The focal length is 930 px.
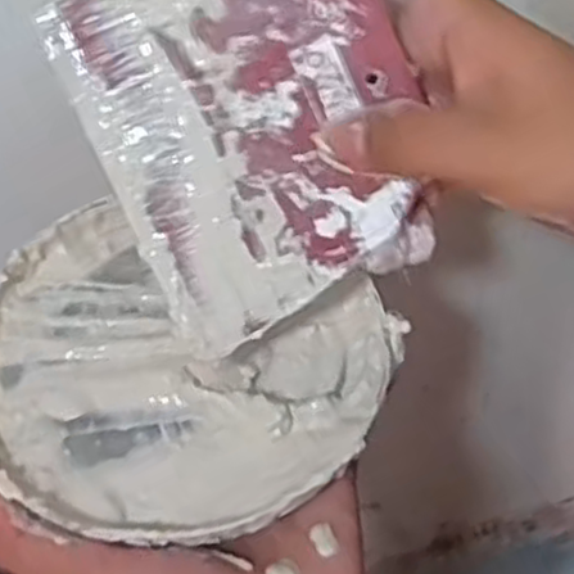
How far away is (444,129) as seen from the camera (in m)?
0.290

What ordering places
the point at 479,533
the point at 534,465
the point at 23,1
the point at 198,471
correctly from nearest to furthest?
the point at 198,471, the point at 23,1, the point at 534,465, the point at 479,533

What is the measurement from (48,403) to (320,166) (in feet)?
0.439

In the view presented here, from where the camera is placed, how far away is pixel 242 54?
0.999ft

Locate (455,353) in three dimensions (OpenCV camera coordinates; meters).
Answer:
(0.114, 0.045, 0.621)

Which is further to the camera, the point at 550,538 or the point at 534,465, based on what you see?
the point at 550,538

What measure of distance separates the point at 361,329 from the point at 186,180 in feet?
0.313

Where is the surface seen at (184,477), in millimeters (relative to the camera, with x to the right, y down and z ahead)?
(-35, 66, 332)

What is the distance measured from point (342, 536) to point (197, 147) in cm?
14.5

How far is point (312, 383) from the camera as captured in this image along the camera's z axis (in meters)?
0.354

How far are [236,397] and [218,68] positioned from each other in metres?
0.115

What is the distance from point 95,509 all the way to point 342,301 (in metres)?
0.121

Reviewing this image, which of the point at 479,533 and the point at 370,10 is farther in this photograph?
the point at 479,533

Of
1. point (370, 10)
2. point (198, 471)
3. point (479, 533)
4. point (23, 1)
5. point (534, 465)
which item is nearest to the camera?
point (370, 10)

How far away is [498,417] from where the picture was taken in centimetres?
70.2

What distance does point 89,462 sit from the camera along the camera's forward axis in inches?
13.26

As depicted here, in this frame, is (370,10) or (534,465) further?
(534,465)

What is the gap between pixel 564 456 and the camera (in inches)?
31.01

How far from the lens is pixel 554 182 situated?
290 millimetres

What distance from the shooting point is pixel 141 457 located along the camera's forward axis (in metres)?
0.338

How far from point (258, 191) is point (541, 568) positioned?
2.674ft

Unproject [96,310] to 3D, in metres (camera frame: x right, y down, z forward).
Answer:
(-0.074, 0.009, 0.374)

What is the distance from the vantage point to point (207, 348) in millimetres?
324
